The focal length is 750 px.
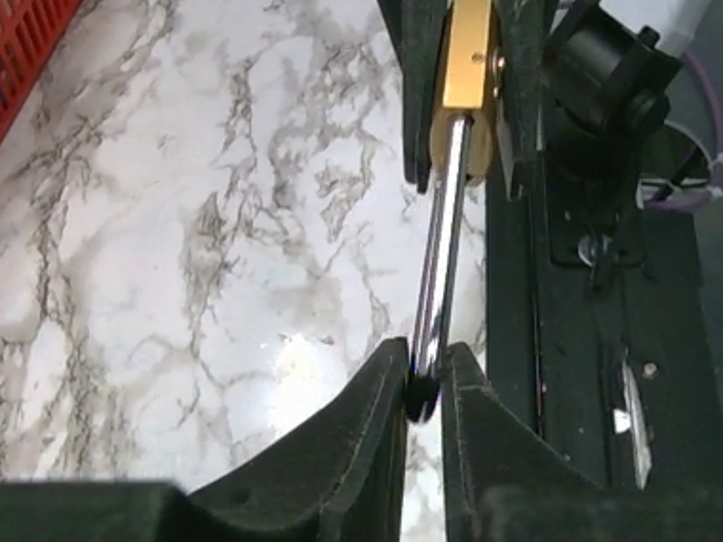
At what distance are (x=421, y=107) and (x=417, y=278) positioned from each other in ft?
1.285

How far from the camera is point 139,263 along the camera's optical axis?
0.554m

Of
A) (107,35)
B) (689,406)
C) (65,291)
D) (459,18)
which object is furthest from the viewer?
(107,35)

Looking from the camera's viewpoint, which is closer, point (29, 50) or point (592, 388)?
point (592, 388)

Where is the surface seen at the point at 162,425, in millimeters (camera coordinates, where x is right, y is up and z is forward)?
(-124, -98, 491)

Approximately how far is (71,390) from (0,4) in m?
0.285

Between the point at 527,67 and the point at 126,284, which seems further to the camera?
the point at 126,284

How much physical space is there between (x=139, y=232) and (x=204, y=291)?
7.1 cm

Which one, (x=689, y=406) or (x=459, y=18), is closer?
(x=459, y=18)

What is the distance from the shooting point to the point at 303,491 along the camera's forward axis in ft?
0.260

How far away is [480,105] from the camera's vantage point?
13.2cm

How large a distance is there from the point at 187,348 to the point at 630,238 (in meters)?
0.328

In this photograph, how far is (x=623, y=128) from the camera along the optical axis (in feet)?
1.572

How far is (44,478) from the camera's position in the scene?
1.565ft

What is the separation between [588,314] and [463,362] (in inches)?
16.40

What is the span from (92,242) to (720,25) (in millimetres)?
582

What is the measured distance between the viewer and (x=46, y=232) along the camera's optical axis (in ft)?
1.864

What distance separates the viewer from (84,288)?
1.784 feet

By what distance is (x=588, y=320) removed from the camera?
20.43 inches

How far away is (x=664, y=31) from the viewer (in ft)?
1.441

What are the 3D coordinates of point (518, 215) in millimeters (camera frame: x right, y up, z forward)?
(122, 43, 567)

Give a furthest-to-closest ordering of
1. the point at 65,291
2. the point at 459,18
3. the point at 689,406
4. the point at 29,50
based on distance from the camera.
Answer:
1. the point at 29,50
2. the point at 65,291
3. the point at 689,406
4. the point at 459,18

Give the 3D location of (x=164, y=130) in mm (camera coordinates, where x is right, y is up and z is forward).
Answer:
(-155, 112, 616)
